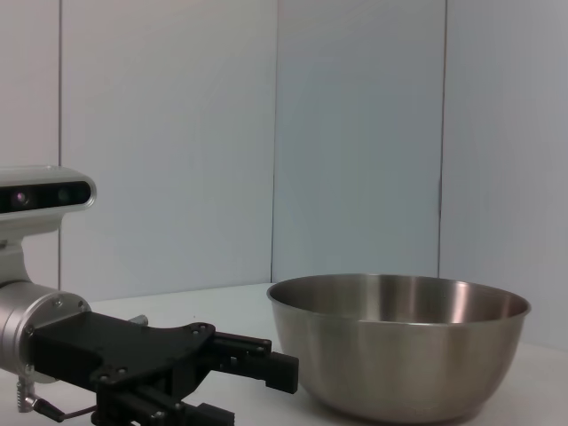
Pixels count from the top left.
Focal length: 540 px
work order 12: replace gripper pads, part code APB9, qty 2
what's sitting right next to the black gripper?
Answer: a metal bowl
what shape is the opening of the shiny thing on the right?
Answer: it's round.
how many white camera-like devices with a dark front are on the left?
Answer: there's just one.
Judging by depth only, is the point at (x=313, y=284) nearer to the viewer than the point at (x=373, y=266)?
Answer: Yes
How far off is the bowl at (x=399, y=347) from whoever took this picture (cm)?
Answer: 37.7
Estimate, in the real 3D scene, the distance from the point at (x=398, y=163) to the bowl at (x=399, y=347). Measure in cm.
Answer: 49.2
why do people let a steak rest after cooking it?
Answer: resting helps the meat hold onto its juices when you cut it.
Give the depth of the point at (x=62, y=65) relative to the camera. Measure in cm.
Answer: 80.6
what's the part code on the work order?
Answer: APB9
